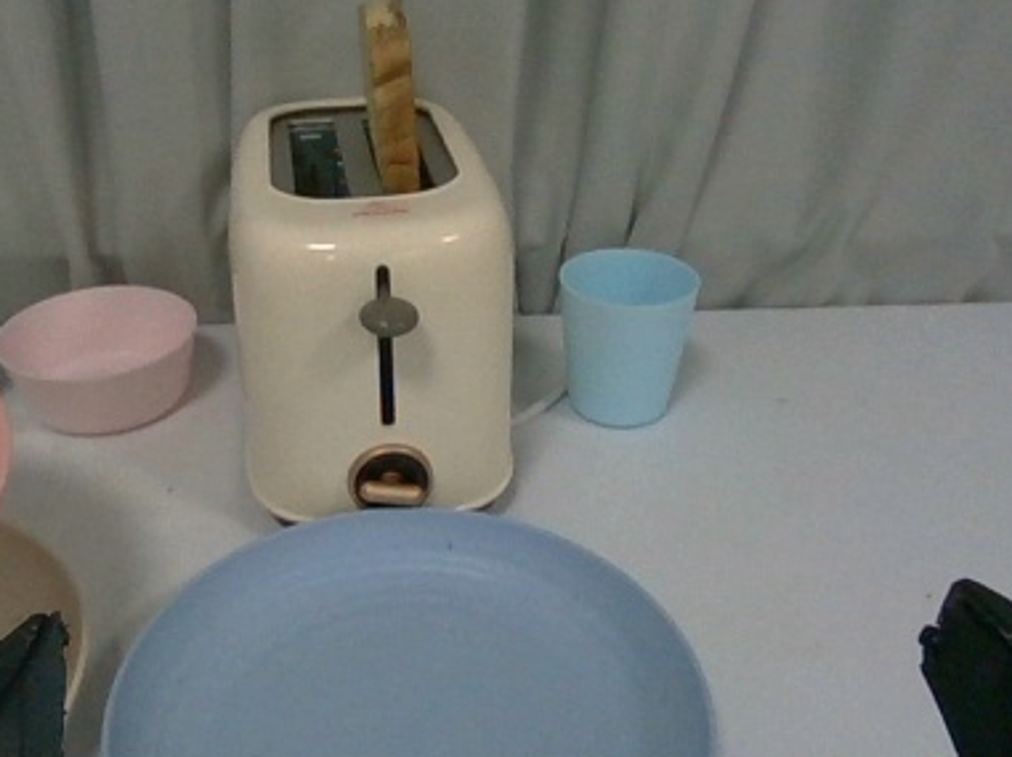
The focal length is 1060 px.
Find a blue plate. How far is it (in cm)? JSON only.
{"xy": [410, 742], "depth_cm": 40.7}
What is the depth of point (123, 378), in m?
0.589
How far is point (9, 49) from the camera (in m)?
0.587
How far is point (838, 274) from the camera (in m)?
0.713
